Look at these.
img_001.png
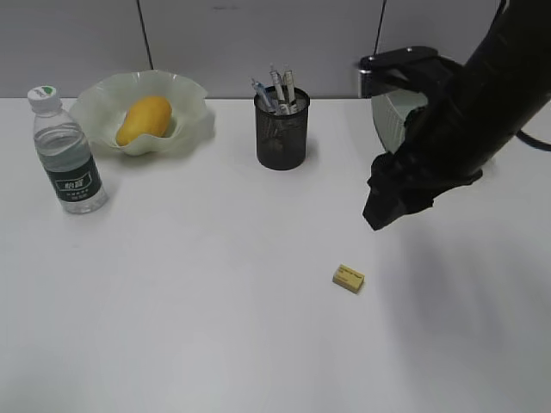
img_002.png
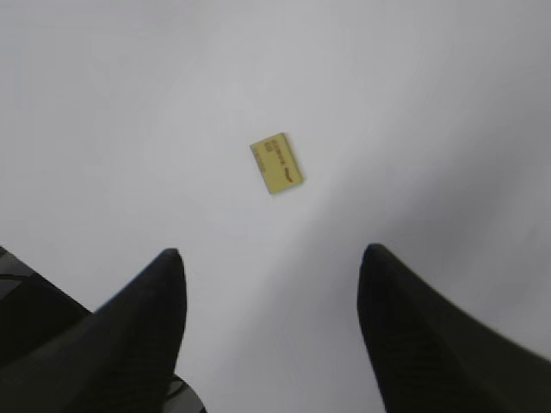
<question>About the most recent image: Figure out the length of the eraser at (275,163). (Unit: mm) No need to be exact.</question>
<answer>31mm</answer>
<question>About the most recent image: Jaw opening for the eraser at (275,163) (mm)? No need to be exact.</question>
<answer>21mm</answer>
